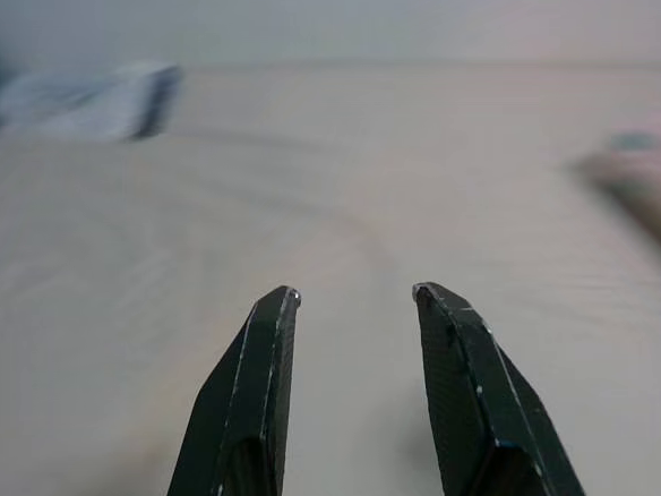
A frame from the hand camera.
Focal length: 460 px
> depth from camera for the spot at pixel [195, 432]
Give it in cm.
7 cm
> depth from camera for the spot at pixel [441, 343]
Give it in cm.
9 cm
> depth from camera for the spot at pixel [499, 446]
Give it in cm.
7 cm
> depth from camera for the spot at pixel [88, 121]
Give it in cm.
79 cm
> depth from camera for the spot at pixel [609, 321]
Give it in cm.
47 cm
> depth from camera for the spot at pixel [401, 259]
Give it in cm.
52 cm
